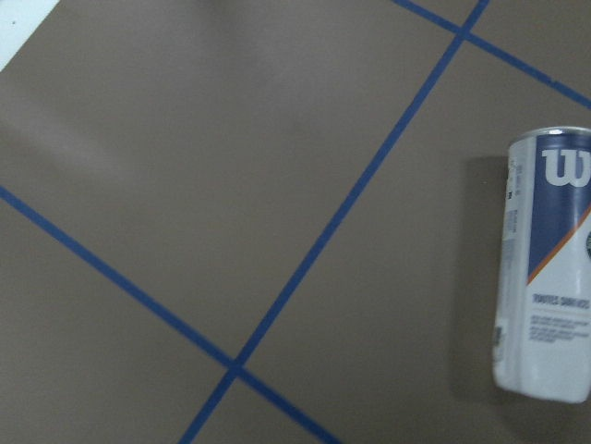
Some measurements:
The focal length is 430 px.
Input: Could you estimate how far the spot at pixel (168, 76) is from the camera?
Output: 461 mm
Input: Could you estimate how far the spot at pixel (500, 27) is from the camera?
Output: 452 mm
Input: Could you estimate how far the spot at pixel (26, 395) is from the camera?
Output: 408 mm
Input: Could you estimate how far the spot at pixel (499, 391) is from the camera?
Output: 389 mm
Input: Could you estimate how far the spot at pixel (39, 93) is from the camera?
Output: 464 mm
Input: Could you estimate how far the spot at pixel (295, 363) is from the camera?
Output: 402 mm
